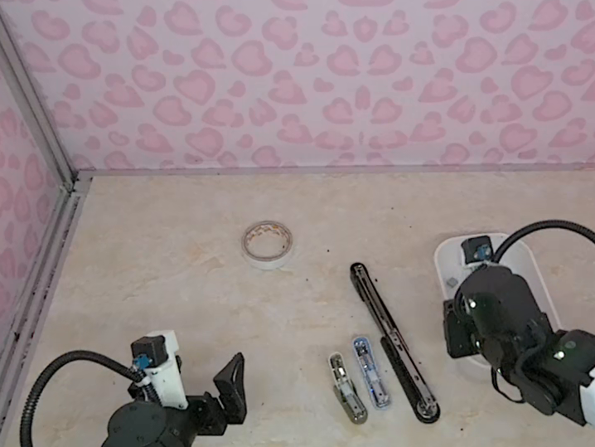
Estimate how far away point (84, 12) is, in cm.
100.1
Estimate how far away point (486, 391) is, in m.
0.932
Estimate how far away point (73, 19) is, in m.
1.015
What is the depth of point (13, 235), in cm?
109.6
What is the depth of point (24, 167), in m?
1.137
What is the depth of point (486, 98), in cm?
114.5
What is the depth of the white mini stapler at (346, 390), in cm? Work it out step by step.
Real size ≈ 11.3 cm
Opposite edges: (329, 355), (363, 424)
Apparent size = √((363 − 329)² + (424 − 355)²) = 77 px
Focal length ≈ 620 px
Depth = focal length × real size ÷ apparent size = 620 × 11.3 ÷ 77 = 91.0 cm
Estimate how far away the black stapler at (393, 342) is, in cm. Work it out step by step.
Real size ≈ 28.8 cm
Opposite edges: (353, 262), (433, 423)
Apparent size = √((433 − 353)² + (423 − 262)²) = 180 px
Depth = focal length × real size ÷ apparent size = 620 × 28.8 ÷ 180 = 99.2 cm
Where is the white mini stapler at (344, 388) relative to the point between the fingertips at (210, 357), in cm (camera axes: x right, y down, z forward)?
17.9, 6.6, 9.6
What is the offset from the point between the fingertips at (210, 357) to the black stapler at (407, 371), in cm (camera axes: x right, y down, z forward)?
27.5, 4.4, 11.3
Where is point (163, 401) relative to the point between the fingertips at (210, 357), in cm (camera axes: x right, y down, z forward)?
-3.9, 3.3, -8.9
